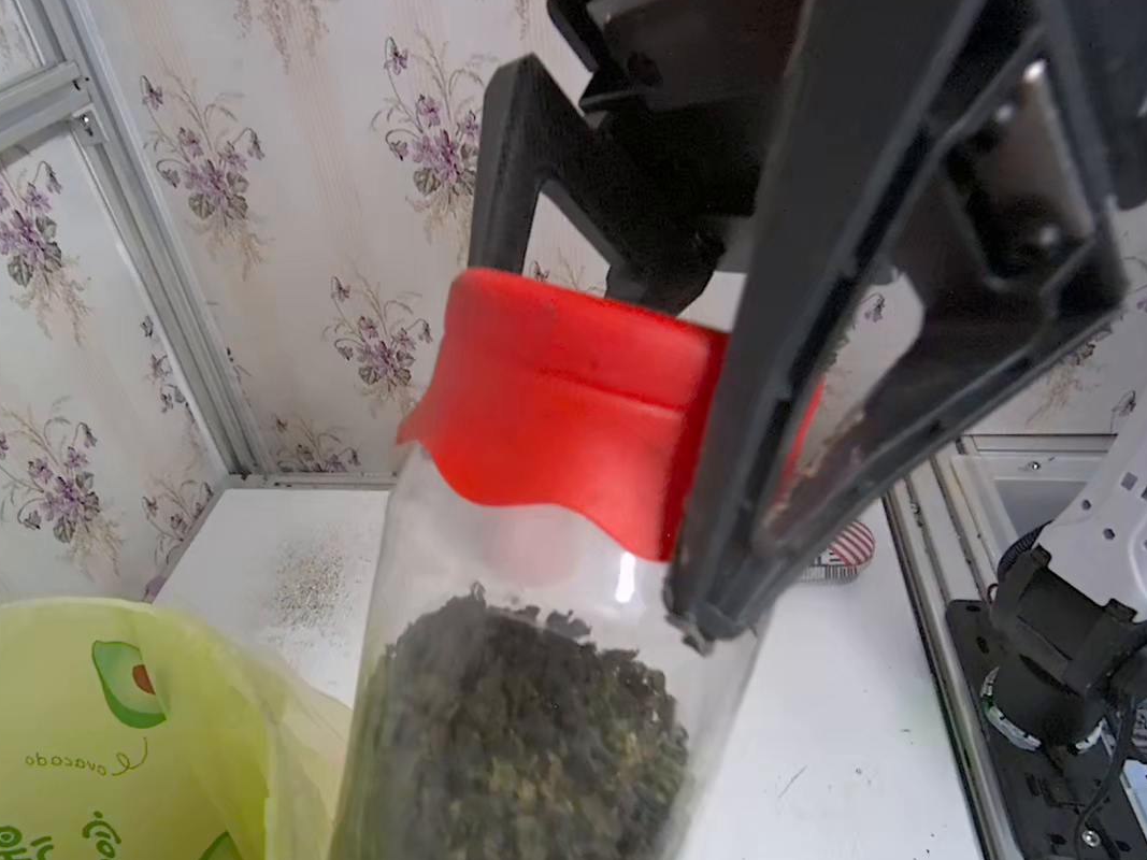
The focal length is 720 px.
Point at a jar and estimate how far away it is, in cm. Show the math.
Position in the image: (542, 716)
Endpoints: (366, 638), (738, 700)
Apparent size = √((738 − 366)² + (700 − 638)²) = 377 px
Real size ≈ 6.5 cm
Depth = focal length × real size / apparent size = 720 × 6.5 / 377 = 12.4 cm
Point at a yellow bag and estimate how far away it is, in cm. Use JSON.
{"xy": [47, 765], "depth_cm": 30.7}
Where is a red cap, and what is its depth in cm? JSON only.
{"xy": [563, 406], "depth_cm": 10.5}
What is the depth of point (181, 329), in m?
0.792
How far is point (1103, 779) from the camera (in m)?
0.457
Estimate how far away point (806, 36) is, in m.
0.088
